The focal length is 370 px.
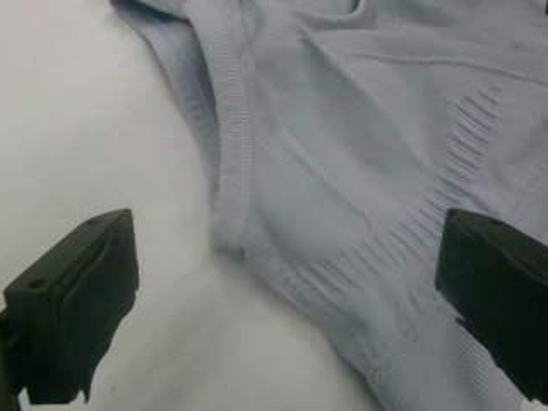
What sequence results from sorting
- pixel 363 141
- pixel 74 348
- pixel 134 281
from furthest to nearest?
pixel 363 141, pixel 134 281, pixel 74 348

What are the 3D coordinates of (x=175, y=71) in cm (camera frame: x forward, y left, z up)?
(19.3, 5.2, 7.1)

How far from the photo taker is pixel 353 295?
0.15 metres

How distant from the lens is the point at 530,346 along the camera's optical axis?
71 millimetres

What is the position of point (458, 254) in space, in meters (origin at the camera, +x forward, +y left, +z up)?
(0.088, -0.042, -0.011)

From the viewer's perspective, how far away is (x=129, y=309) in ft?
0.28

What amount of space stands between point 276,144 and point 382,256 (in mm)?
68

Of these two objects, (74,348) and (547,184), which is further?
(547,184)

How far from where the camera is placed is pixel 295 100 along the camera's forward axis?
0.610 feet

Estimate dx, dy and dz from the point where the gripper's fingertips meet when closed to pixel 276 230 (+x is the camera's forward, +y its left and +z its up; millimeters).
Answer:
(44, 1, -3)

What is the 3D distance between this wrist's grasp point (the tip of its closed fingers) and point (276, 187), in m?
0.05

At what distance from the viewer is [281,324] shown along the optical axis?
0.506 ft

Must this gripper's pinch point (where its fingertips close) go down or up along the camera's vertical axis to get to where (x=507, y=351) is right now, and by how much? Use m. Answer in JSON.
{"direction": "down", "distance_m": 0.021}

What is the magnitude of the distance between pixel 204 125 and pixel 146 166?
0.04 m

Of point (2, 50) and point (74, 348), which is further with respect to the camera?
point (2, 50)

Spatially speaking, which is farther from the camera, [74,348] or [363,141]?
[363,141]

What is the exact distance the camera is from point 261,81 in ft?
0.58

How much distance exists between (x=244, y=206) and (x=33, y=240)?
90 millimetres

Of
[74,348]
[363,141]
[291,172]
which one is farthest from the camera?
[363,141]

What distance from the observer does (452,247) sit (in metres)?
0.09

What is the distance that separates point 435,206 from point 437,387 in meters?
0.08

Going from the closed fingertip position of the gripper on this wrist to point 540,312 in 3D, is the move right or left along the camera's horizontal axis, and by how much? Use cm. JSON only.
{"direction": "right", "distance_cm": 4.6}

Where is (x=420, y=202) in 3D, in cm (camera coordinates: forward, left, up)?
(18.2, -6.9, 0.1)

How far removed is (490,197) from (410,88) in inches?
2.71

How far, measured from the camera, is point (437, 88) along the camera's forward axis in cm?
20.3

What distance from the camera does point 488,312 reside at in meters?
0.08
